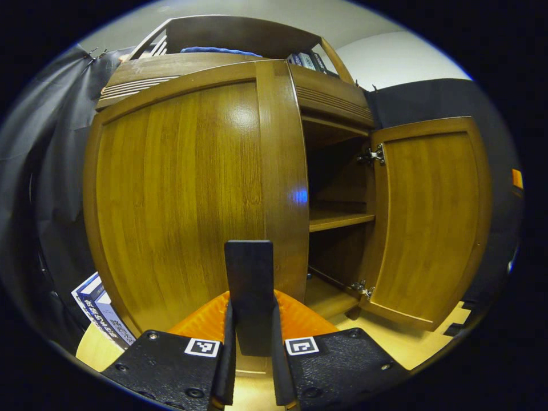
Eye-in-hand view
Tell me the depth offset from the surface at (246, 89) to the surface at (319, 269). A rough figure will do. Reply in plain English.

Subtracting the depth of the surface at (246, 89) from that of the surface at (319, 269) gives 462 mm.

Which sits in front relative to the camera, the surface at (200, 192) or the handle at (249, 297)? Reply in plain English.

Between the surface at (200, 192) and the handle at (249, 297), the one closer to the camera is the handle at (249, 297).

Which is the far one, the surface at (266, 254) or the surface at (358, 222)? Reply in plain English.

Checking the surface at (266, 254) against the surface at (358, 222), the farther from the camera turns out to be the surface at (358, 222).

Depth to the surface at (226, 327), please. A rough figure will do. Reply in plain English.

The scene depth at the surface at (226, 327) is 79 mm.

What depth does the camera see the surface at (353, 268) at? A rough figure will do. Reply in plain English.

The range from the camera to the surface at (353, 268) is 460 mm.

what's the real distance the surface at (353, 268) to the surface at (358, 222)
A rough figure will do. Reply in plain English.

The distance separating the surface at (353, 268) and the surface at (358, 222) is roughly 189 mm.

